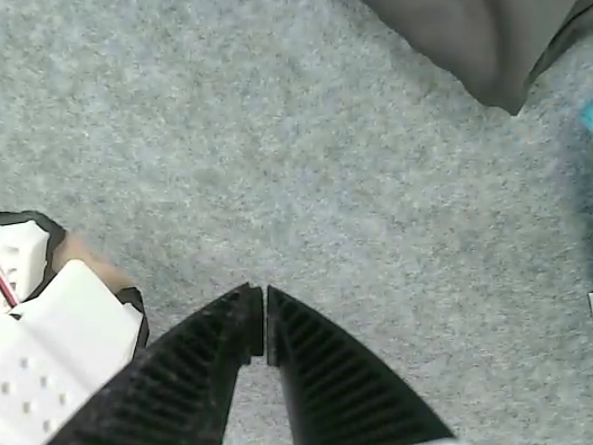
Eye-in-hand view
Which is further into the scene, the surface at (90, 430) or the surface at (178, 255)?
1. the surface at (90, 430)
2. the surface at (178, 255)
=> 2.
Checking: how far is the surface at (553, 169) from my camera right now?
1. 8in
2. 4in
3. 1in
4. 2in
=> 1.
For this image, determine the depth of the surface at (530, 353).
1. 37in
2. 9in
3. 23in
4. 15in
=> 2.
How far is the surface at (553, 169) away from the surface at (446, 113)?
1. 2in
2. 1in
=> 1.
how far is it the surface at (43, 217) to the surface at (178, 255)
1. 2in
2. 7in
3. 3in
4. 5in
=> 1.
Say the depth of the surface at (43, 217).
1. 2in
2. 4in
3. 1in
4. 8in
=> 4.
What's the camera's distance to the surface at (26, 109)?
1. 8in
2. 4in
3. 2in
=> 1.
how about the surface at (446, 113), is it farther than 17in from the camera
1. Yes
2. No
=> 2.
